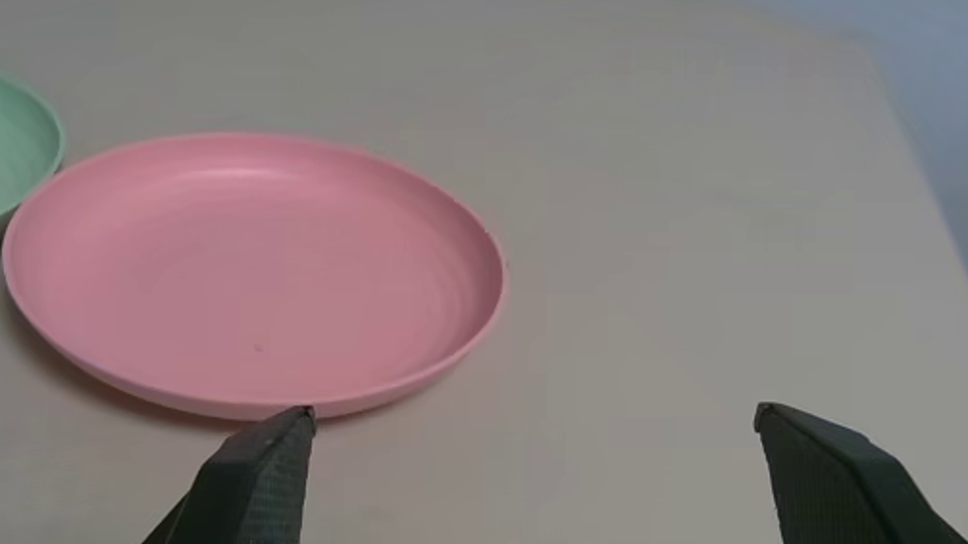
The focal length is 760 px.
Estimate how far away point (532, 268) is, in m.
0.362
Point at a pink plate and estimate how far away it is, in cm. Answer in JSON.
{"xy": [256, 272], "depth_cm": 31.6}
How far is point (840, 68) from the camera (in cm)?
70.4
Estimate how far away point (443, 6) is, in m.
0.608
